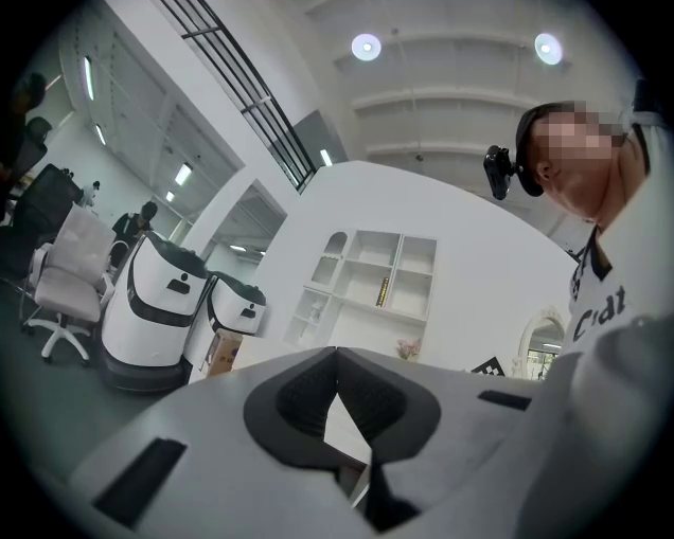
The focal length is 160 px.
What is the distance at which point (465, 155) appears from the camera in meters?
3.292

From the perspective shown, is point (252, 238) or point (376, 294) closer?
point (376, 294)

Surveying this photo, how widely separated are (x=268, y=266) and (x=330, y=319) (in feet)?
4.219

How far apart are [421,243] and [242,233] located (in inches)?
206.72

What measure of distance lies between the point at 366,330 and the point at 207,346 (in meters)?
1.323

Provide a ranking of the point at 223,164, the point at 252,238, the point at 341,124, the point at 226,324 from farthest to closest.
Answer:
1. the point at 252,238
2. the point at 341,124
3. the point at 223,164
4. the point at 226,324

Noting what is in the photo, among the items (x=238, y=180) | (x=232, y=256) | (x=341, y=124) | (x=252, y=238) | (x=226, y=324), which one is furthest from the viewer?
(x=232, y=256)

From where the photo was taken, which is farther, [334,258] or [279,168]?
[279,168]

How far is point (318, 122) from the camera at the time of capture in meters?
3.107

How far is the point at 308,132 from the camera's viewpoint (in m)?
3.461

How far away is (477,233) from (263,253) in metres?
5.688

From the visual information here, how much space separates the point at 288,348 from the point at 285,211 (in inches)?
83.72

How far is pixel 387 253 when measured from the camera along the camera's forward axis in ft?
4.876

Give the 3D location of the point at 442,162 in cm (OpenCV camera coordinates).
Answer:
(307.6, -313.4, 365.8)

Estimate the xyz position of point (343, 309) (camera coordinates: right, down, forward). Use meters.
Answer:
(0.061, 0.359, 1.391)

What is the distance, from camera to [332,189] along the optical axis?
240.1 cm

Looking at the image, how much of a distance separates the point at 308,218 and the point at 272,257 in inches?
29.99

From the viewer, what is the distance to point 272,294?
1.816 meters

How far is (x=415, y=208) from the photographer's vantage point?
5.221 ft

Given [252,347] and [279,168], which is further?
[279,168]

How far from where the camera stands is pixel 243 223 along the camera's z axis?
158.86 inches

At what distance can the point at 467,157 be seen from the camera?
3268 millimetres

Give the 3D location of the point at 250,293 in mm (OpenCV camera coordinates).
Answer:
(-796, 225, 1359)
